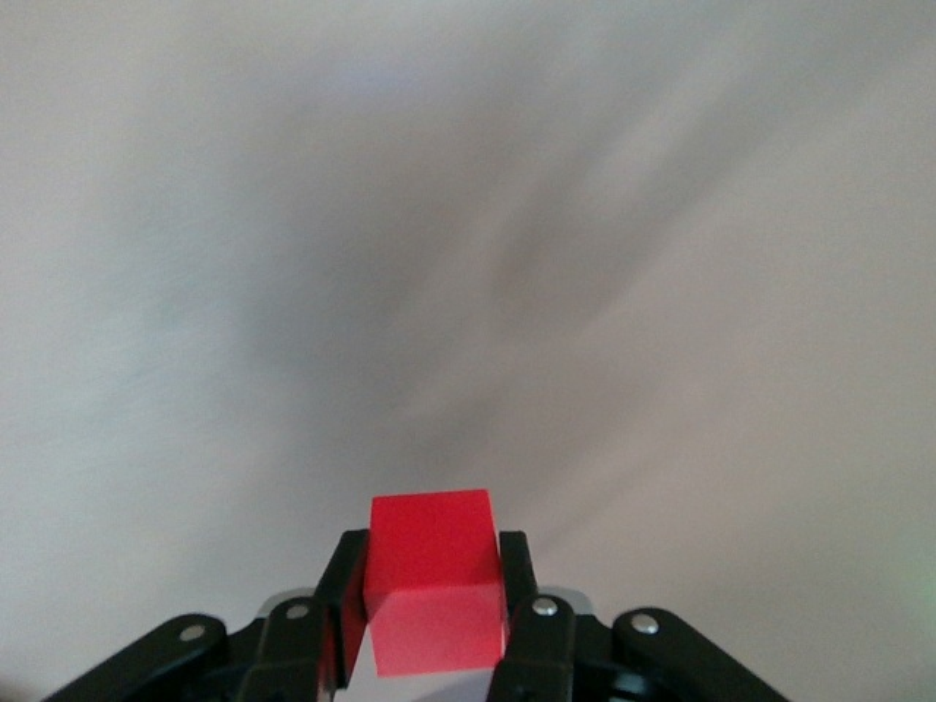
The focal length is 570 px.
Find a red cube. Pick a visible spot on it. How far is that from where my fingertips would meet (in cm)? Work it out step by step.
Where the fingertips would meet: at (434, 559), depth ≈ 16.4 cm
Red cube: at (433, 581), depth ≈ 14.0 cm
Forward = object depth - fingertip depth = 14.0 - 16.4 = -2.4 cm
Right of the fingertips ≈ 0.1 cm
Down from the fingertips ≈ -0.3 cm
Total distance = √(forward² + right² + down²) = √((-2.4)² + 0.1² + (-0.3)²) = 2.4 cm
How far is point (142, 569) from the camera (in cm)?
29.8
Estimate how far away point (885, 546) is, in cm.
33.1
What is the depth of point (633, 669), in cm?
10.1
